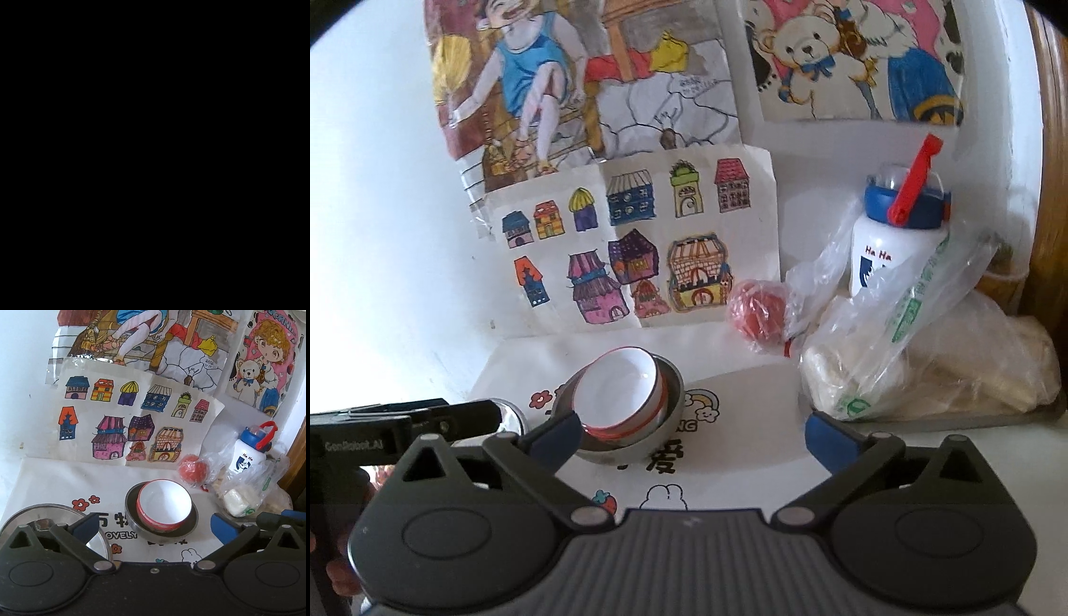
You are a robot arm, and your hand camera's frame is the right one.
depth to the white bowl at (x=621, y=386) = 308 millimeters
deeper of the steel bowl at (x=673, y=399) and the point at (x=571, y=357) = the point at (x=571, y=357)
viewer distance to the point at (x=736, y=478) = 269 millimeters
